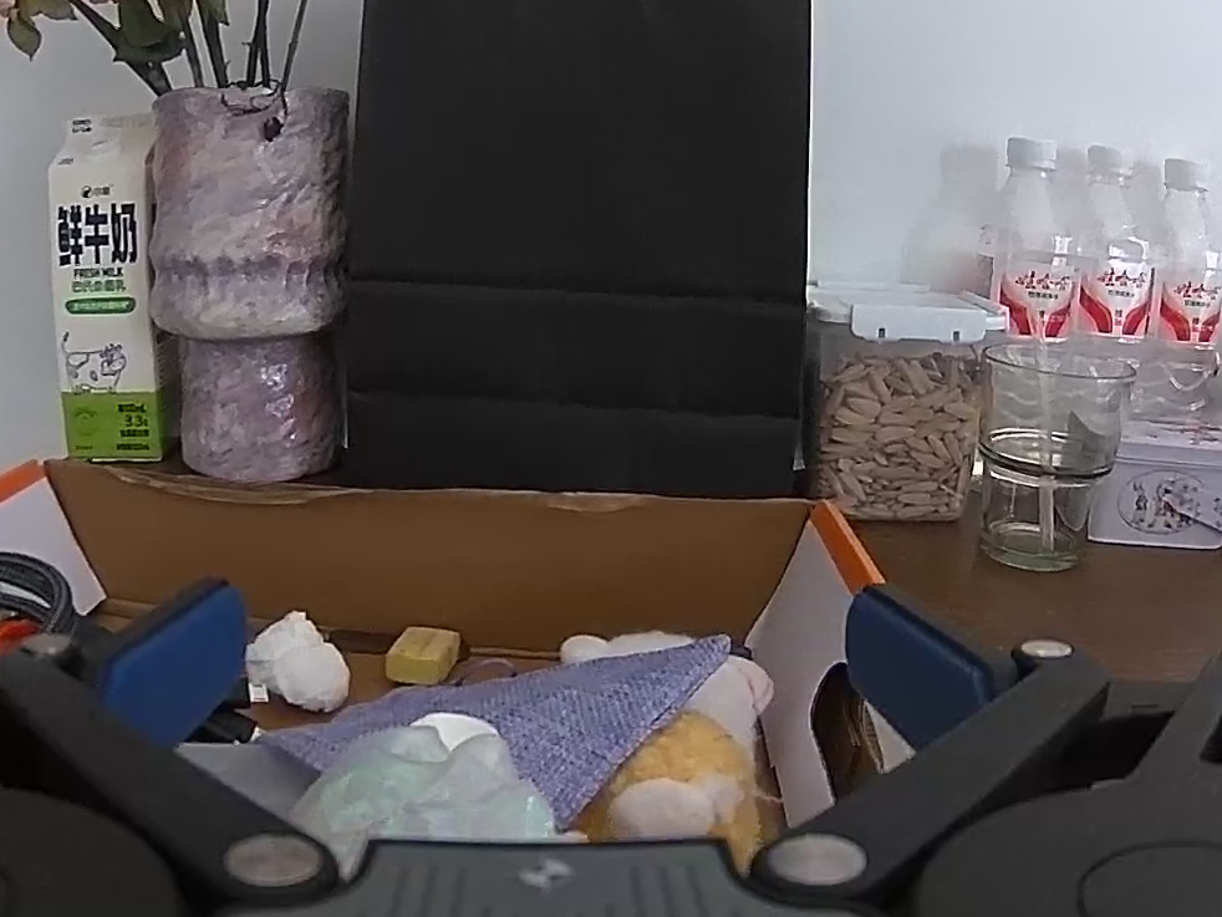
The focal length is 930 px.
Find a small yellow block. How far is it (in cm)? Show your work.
Pixel: (421, 655)
Edge pixels: (383, 656), (462, 656)
Span in pixels = 462 - 383 = 79 px
Actual span ≈ 3.0 cm
Distance = focal length * actual span / span in pixels = 930 * 3.0 / 79 = 35.3 cm
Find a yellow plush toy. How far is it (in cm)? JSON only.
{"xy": [686, 779], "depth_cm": 19.9}
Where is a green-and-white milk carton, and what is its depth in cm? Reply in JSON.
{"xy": [107, 294], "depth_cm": 56.3}
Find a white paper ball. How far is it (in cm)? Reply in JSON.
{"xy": [300, 667], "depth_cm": 31.2}
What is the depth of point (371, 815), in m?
0.137
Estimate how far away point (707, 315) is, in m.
0.492
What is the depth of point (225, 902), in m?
0.051
